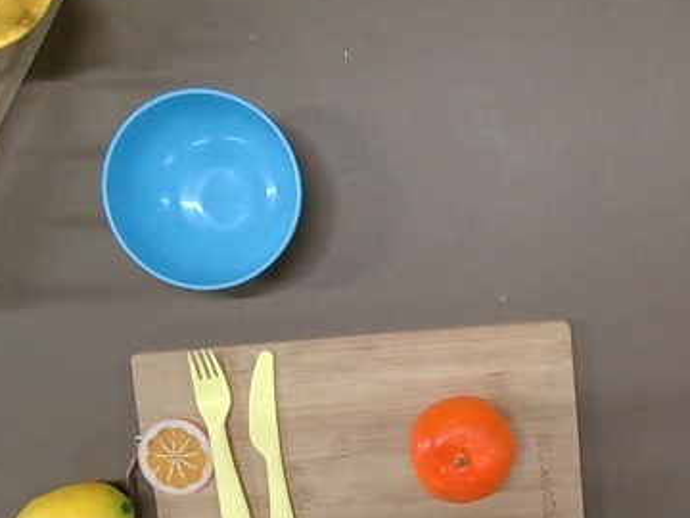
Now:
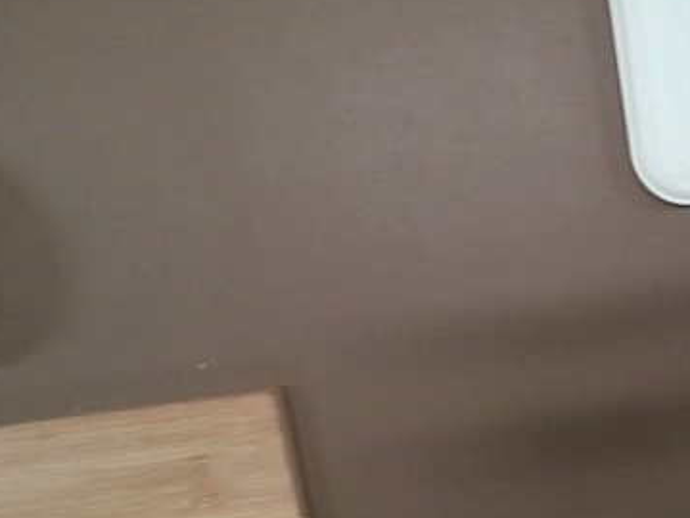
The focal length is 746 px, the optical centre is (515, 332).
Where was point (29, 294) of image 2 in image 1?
[365, 228]
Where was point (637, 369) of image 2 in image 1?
out of view
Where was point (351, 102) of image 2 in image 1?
[654, 91]
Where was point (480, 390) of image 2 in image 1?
out of view
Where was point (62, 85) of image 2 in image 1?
[420, 59]
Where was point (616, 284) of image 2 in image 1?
out of view
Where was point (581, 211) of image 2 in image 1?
out of view
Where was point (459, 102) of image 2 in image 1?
out of view
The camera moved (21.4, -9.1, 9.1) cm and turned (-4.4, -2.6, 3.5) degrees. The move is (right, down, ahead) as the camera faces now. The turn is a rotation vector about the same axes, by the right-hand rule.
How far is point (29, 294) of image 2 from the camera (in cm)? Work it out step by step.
Same point in image 1: (365, 228)
Lens distortion: small
Without the rotation = (365, 228) rotated by (4.4, 2.6, -3.5) degrees = (390, 178)
Disparity in x = 390 - 29 = 361 px
Pixels from centre = 390 - 515 = -125 px
Depth = (focal length * move right - pixels from centre * move ahead) / disparity = (746 * 21.4 - (-125) * 9.1) / 361 = (15964.4 - (-1137.5)) / 361 = 17101.9 / 361 = 47.4 cm
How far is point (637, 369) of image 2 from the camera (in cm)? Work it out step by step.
Same point in image 1: out of view, so can't triangulate
Depth ~ 46.6 cm
